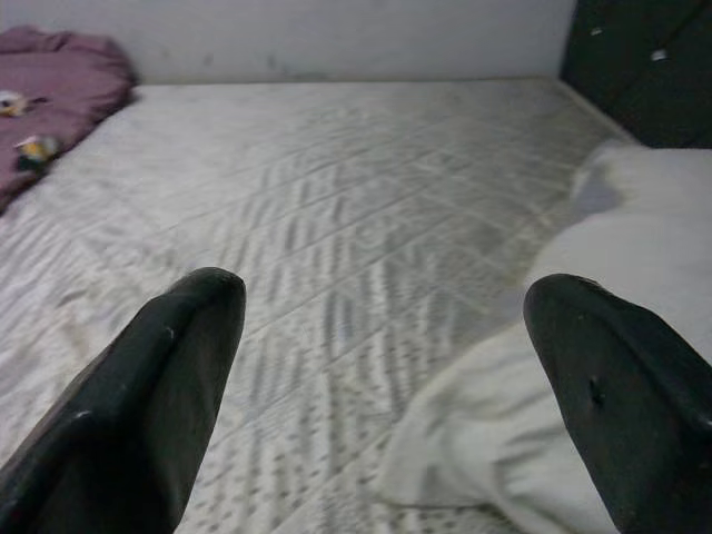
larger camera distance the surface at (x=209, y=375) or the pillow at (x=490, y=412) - The pillow at (x=490, y=412)
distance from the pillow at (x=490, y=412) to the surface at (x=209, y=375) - 12.1 inches
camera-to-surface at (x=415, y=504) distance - 14.8 inches
